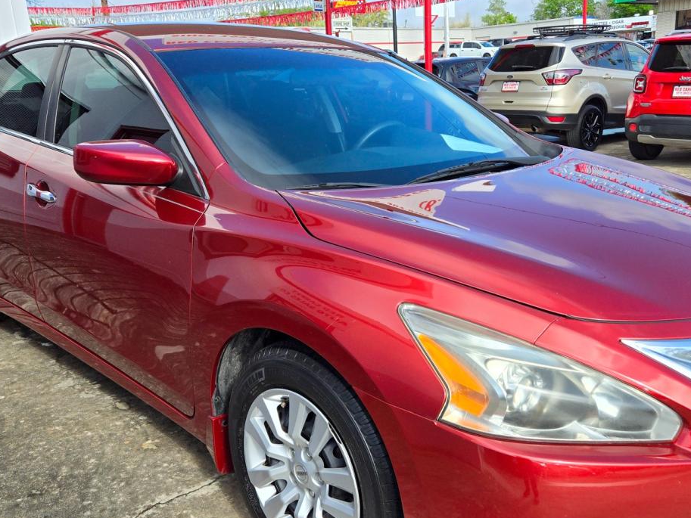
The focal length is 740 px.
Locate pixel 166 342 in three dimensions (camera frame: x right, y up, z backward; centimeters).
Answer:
(-59, -28, -246)

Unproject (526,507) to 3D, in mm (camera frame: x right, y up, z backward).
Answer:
(373, -512, -1497)

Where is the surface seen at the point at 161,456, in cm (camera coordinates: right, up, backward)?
(-70, -76, -286)

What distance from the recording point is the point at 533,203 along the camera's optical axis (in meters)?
2.16

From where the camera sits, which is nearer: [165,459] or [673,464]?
[673,464]

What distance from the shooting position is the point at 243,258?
2088mm

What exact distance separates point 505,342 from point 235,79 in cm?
155

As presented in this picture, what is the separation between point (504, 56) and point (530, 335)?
405 inches

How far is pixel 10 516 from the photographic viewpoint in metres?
2.51

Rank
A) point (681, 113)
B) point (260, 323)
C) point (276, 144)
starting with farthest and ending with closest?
point (681, 113) > point (276, 144) > point (260, 323)

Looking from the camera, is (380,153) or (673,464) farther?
(380,153)

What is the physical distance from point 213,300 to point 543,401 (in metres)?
1.06

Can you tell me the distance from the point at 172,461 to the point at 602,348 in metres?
1.86

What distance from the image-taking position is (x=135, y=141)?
2490 mm

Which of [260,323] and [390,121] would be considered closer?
[260,323]

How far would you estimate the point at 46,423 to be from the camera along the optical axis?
10.3 feet

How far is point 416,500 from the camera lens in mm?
1675

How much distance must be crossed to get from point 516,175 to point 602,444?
3.98 ft

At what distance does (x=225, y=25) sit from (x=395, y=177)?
139cm

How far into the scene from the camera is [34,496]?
263 centimetres

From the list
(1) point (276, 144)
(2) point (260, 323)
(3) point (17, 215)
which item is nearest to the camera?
(2) point (260, 323)

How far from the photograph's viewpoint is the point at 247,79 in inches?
105

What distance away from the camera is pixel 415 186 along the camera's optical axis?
2278 mm
